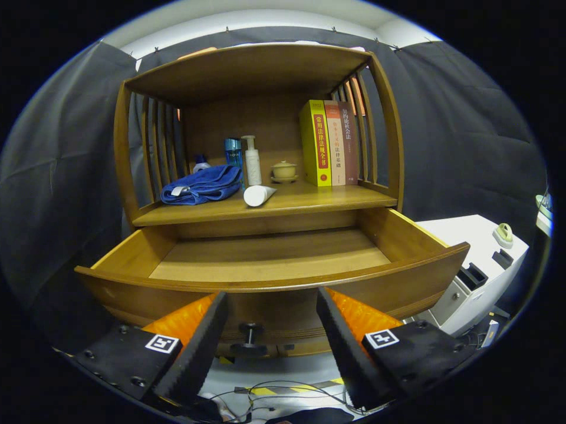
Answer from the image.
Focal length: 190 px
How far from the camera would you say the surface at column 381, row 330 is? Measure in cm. Approximately 7.2cm.
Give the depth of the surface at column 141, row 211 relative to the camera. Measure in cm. Approximately 33.7cm.
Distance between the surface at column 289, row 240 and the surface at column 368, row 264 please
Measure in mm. Approximately 208mm.
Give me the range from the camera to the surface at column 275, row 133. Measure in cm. Approximately 59.7cm.
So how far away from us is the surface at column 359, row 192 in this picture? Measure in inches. Approximately 15.5in.
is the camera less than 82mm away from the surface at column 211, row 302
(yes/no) No.
